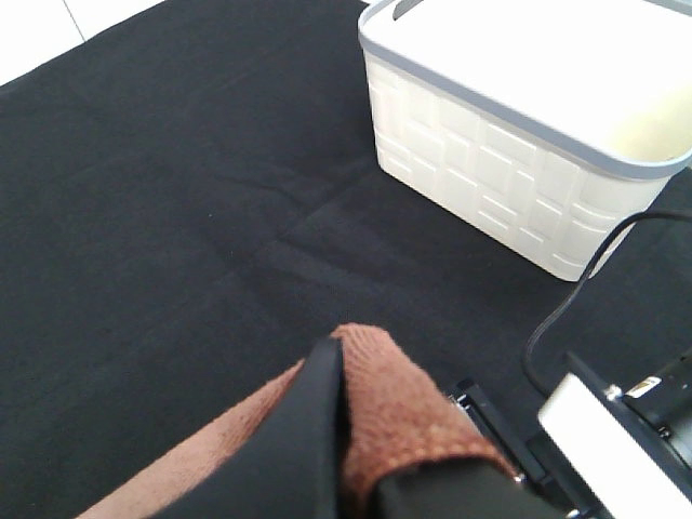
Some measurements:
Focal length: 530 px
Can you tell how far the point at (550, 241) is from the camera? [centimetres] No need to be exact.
55 cm.

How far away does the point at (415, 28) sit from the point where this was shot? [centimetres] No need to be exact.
60 cm.

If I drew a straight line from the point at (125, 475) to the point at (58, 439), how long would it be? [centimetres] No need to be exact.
8 cm.

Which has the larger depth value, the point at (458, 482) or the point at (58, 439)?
The point at (58, 439).

